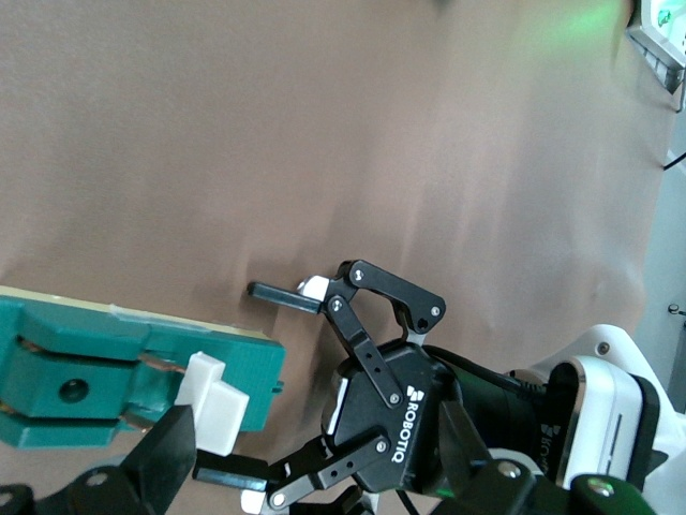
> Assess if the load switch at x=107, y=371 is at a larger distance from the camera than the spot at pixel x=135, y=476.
yes
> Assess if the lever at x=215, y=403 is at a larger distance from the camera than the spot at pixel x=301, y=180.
no
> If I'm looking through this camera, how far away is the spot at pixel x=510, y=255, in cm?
Looks like 36.4 cm.
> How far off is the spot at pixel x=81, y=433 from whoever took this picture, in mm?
Approximately 141 mm.
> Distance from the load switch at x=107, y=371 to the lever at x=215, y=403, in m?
Looks like 0.039 m.
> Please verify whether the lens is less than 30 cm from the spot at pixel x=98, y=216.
yes
